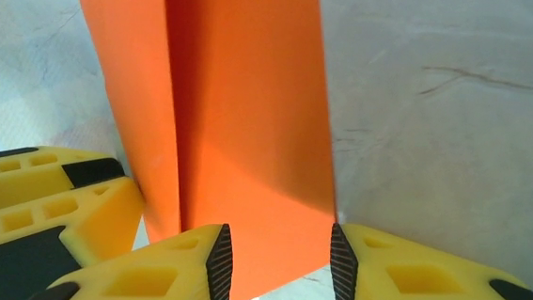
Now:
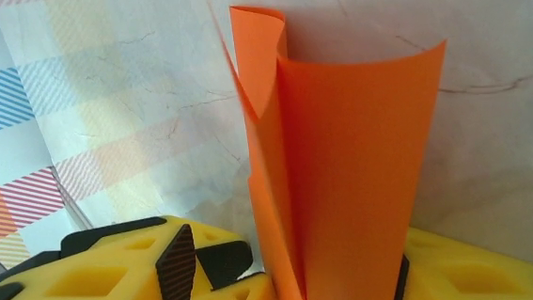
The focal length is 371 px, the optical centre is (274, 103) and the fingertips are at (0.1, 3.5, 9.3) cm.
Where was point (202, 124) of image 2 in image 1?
[64, 50]
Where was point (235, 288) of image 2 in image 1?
[95, 186]
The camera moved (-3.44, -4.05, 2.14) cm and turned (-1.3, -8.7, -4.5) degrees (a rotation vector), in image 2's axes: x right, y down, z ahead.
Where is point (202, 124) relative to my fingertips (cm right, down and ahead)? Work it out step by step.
Same point in image 1: (64, 50)
Lens distortion: small
With the camera's turn undone = (64, 50) rotated by (1.3, 8.7, 4.5) degrees = (137, 32)
Shift in y = 32 - 124 = -92 px
Pixels from centre = 32 - 103 = -71 px
Depth = (focal length · move down - pixels from centre · move ahead) / shift = (371 · (-4.05) - (-71) · 2.14) / (-92) = (-1502.55 - (-151.94)) / (-92) = -1350.61 / (-92) = 14.7 cm
Right of the camera = (x - centre x) · depth / focal length = (202 - 274) · 14.7 / 371 = -2.9 cm
Down from the camera = (y - centre y) · depth / focal length = (124 - 103) · 14.7 / 371 = 0.8 cm
From the fingertips = (right, down, depth) - fingertips = (-2.9, 0.8, 14.7) - (0.1, 3.5, 9.3) = (-3.0, -2.7, 5.4) cm
Would closing now pinch that exact spot? no
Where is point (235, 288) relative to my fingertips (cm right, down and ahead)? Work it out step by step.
Same point in image 1: (95, 186)
Lens distortion: small
With the camera's turn undone = (95, 186) rotated by (1.3, 8.7, 4.5) degrees = (156, 161)
Shift in y = 161 - 288 = -127 px
Pixels from centre = 161 - 103 = 58 px
Depth = (focal length · move down - pixels from centre · move ahead) / shift = (371 · (-4.05) - 58 · 2.14) / (-127) = (-1502.55 - 124.12) / (-127) = -1626.67 / (-127) = 12.8 cm
Right of the camera = (x - centre x) · depth / focal length = (235 - 274) · 12.8 / 371 = -1.3 cm
Down from the camera = (y - centre y) · depth / focal length = (288 - 103) · 12.8 / 371 = 6.4 cm
From the fingertips = (right, down, depth) - fingertips = (-1.3, 6.4, 12.8) - (0.1, 3.5, 9.3) = (-1.4, 2.9, 3.5) cm
Would closing now pinch that exact spot? no
